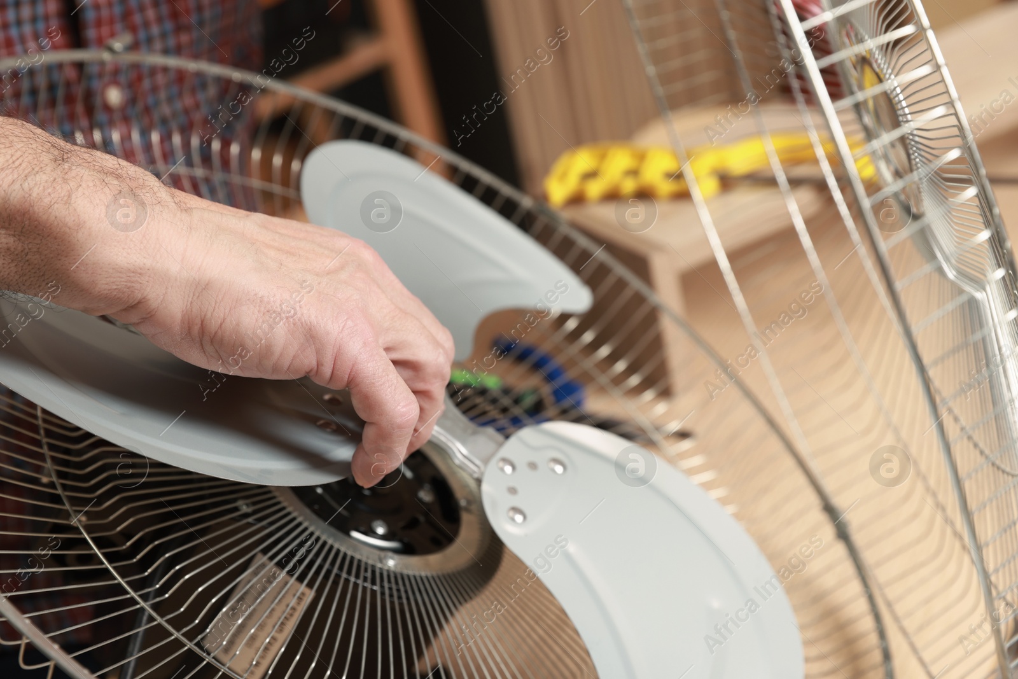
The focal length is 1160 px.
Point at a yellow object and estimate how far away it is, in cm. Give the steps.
Pixel: (667, 170)
Edge pixels: (544, 179), (868, 158)
Size in pixels = √((868 − 544)² + (179 − 158)²) = 325 px
Physical size ≈ 26.0 cm
Depth = focal length × physical size / size in pixels = 1160 × 26.0 / 325 = 92.8 cm
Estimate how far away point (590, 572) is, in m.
0.506
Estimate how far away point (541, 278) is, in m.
0.612
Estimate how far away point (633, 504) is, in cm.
52.7
